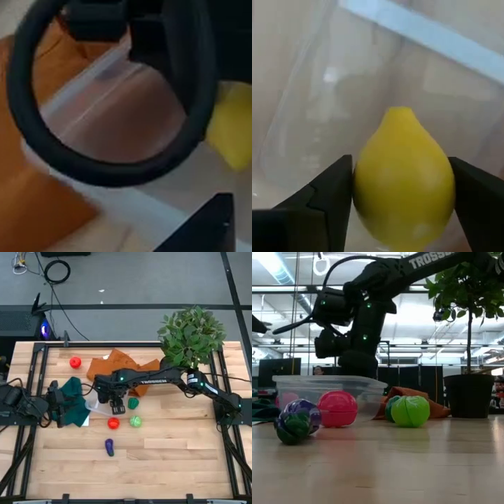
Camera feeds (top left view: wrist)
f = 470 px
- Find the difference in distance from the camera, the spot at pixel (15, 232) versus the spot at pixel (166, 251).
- 0.214 metres.
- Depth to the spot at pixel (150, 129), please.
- 0.325 metres.
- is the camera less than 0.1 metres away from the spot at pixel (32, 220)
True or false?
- False.
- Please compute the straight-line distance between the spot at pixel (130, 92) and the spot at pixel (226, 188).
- 0.086 metres.
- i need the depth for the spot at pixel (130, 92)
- 0.307 metres.
